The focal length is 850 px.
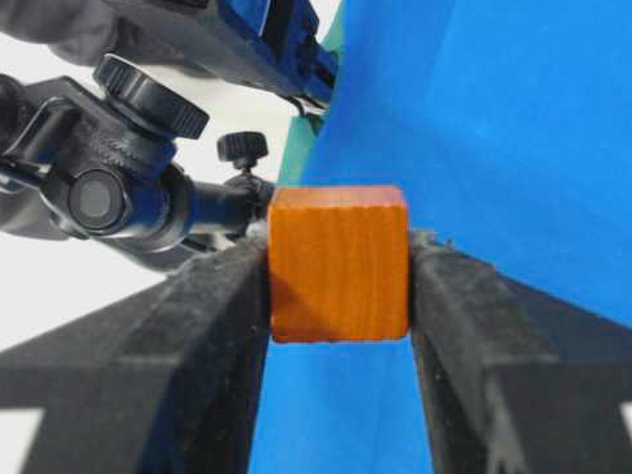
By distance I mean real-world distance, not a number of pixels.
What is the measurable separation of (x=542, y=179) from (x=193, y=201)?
0.175 metres

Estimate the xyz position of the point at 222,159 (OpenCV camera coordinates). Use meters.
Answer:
(-0.051, -0.042, 0.460)

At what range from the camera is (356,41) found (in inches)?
16.09

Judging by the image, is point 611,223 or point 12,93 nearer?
point 12,93

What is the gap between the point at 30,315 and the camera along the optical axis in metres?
1.381

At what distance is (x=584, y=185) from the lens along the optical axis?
1.325ft

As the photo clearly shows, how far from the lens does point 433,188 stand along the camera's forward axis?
418 millimetres

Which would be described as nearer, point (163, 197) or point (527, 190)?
point (163, 197)

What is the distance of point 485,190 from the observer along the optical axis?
41.4 cm

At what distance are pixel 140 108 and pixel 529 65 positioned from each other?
203 mm

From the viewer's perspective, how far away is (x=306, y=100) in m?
0.397

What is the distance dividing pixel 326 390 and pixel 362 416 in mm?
22

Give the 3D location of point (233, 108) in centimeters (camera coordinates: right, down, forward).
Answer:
(-12.4, -19.5, 128.6)

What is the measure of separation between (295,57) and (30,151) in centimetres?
10.2

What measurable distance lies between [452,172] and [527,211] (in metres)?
0.041

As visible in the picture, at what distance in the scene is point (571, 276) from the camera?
0.405 meters

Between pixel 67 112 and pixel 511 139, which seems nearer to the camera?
pixel 67 112

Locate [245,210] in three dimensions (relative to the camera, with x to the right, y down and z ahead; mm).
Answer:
(-36, -14, 429)

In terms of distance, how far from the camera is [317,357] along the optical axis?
42.9 cm

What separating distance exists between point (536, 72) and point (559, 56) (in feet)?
0.044

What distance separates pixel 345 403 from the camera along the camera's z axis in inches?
16.78
